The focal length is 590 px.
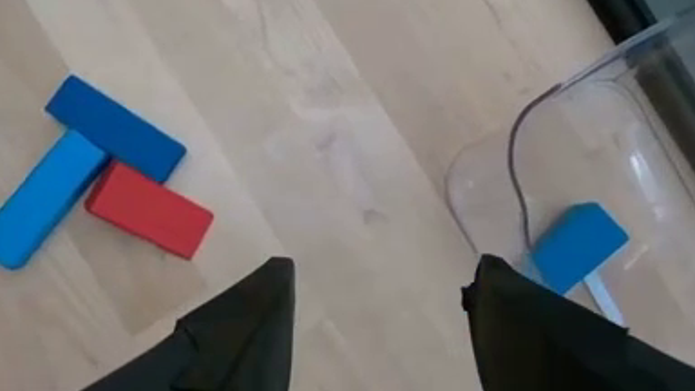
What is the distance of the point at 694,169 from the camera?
39.2 centimetres

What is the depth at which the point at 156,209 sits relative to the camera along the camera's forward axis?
1.007ft

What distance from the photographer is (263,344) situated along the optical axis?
7.5 cm

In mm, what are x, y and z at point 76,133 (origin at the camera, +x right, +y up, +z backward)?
(-142, 33, -302)

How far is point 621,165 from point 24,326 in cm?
36.6

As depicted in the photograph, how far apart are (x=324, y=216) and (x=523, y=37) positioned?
0.568 feet

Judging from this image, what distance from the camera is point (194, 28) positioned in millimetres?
332

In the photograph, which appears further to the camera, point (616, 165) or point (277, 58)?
point (616, 165)

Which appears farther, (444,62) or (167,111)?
(444,62)

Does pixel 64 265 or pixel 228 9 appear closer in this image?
pixel 64 265

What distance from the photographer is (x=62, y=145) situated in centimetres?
30.0

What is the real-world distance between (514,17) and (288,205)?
18.9 cm

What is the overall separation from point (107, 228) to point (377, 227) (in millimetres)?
151

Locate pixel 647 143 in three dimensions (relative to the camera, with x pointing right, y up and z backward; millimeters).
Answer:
(196, 34, -387)

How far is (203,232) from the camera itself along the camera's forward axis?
0.32 m

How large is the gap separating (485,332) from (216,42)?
280mm

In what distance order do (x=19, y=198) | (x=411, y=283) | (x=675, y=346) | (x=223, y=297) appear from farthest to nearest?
1. (x=675, y=346)
2. (x=411, y=283)
3. (x=19, y=198)
4. (x=223, y=297)

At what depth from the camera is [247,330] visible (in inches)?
2.89

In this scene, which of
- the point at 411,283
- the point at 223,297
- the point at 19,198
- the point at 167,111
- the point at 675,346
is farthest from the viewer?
the point at 675,346

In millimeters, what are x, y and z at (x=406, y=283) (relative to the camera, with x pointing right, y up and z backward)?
(34, -51, -347)

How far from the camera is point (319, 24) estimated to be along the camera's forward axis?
34.8cm

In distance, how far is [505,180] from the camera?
0.36 m

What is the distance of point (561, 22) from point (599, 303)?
7.13 inches
